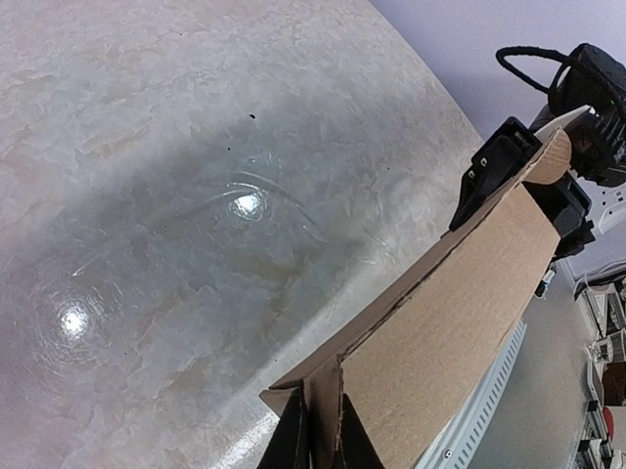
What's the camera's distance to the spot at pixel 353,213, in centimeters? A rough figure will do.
Maybe 37 cm.
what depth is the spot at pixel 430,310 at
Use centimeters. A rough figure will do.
Close to 13 cm.
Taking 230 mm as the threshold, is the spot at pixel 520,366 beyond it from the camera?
yes
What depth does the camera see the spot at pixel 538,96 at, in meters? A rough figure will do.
I'd say 0.56 m.
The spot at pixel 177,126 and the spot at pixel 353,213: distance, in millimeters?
I get 201 mm.
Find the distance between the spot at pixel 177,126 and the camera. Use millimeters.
I'd say 295 mm.
